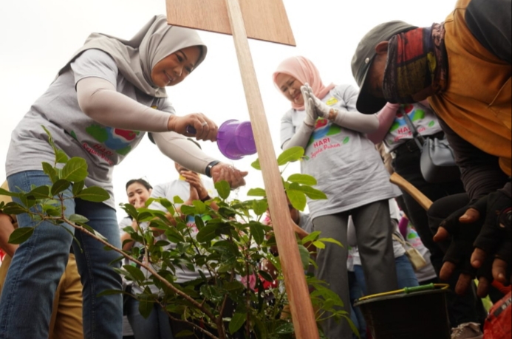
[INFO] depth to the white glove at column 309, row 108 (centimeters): 275.4
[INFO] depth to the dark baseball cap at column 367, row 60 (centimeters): 190.8
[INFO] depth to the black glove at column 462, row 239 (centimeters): 174.1
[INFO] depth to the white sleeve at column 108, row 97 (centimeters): 199.6
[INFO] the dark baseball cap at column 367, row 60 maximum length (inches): 10.5
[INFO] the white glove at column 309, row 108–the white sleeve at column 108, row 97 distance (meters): 0.999
